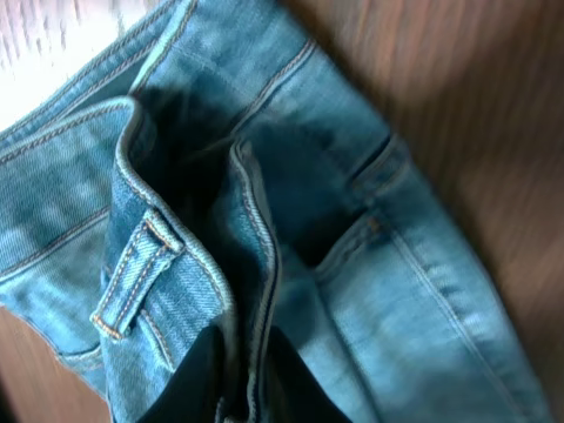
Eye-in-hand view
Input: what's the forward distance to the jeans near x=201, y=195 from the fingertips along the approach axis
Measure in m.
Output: 0.061 m
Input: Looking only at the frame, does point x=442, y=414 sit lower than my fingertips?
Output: yes
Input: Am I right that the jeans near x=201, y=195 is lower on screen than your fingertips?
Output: no
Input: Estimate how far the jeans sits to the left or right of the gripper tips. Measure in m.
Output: left by 0.015 m
